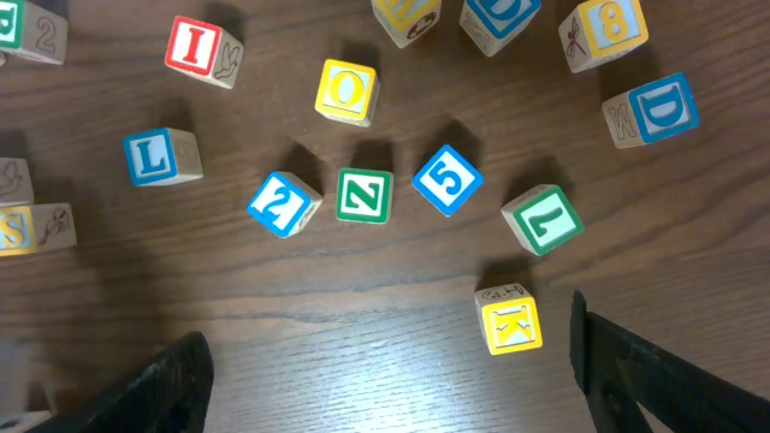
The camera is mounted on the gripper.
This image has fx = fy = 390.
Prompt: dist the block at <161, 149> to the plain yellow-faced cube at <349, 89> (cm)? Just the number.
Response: 11.8

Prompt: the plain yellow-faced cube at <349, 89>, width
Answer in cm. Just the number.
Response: 3.3

